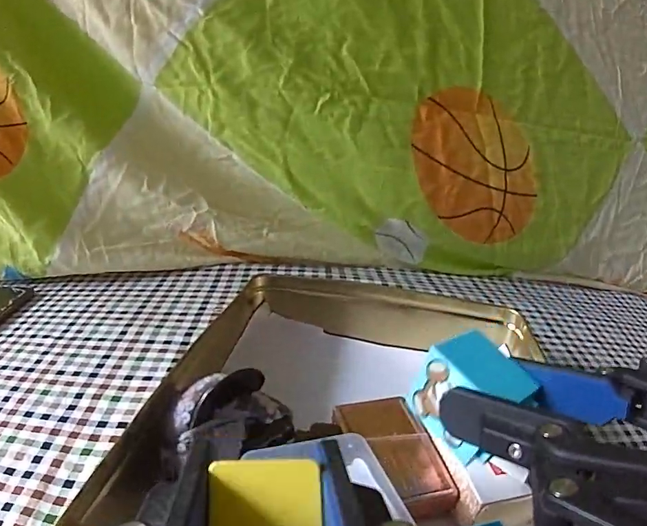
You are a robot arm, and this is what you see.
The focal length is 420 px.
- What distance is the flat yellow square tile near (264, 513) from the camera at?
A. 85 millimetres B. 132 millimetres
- A.
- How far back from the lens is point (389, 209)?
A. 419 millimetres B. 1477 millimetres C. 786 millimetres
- A.
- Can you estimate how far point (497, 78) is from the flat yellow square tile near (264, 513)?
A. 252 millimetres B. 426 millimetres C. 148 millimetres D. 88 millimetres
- B.
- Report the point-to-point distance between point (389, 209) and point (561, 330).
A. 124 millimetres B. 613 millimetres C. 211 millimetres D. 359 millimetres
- C.
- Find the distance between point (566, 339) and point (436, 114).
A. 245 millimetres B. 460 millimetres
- A.
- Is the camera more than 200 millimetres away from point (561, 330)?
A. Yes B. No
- A.
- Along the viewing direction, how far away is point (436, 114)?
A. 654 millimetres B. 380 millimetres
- B.
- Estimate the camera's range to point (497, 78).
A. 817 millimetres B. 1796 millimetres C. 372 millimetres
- C.
